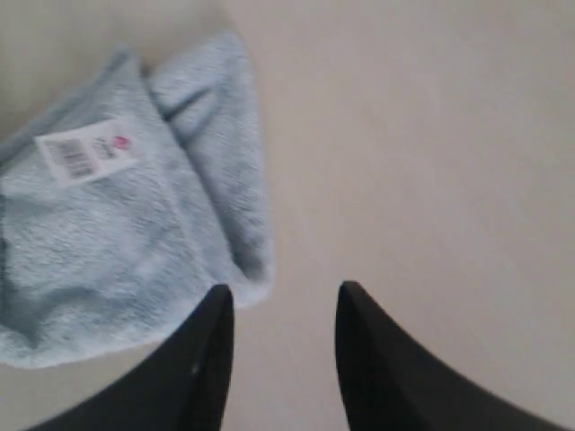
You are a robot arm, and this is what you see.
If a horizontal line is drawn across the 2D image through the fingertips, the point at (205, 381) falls below it.
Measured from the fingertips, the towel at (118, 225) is 0.141 m away.
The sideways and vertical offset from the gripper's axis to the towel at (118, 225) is 0.085 m left and 0.023 m down.
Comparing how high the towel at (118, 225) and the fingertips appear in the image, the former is higher.
